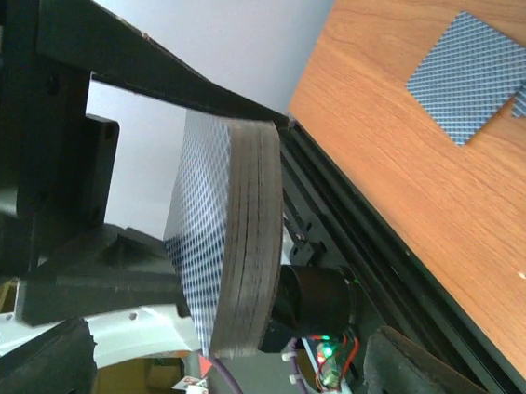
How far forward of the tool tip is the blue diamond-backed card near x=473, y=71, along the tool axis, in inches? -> 8 in
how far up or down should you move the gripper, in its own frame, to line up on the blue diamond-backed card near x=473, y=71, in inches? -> 2 in up
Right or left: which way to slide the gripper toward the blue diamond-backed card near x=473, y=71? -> right
